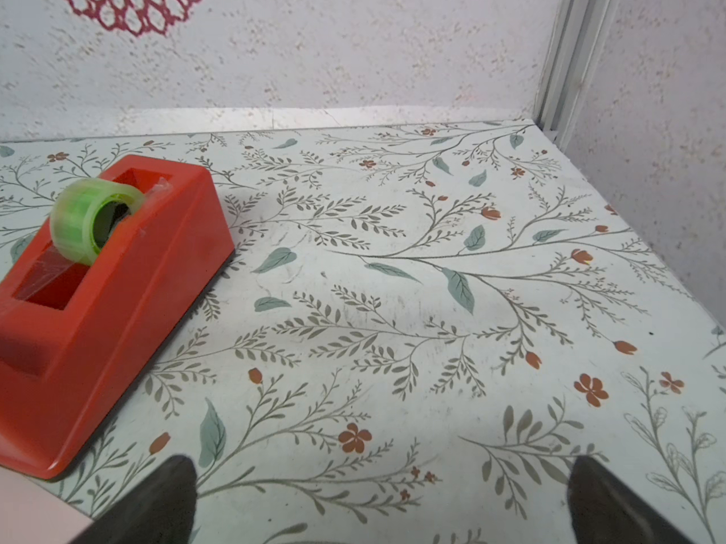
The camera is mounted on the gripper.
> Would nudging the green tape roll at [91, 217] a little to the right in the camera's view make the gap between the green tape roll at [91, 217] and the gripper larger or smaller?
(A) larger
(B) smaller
B
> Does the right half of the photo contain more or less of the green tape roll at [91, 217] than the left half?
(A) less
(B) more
A
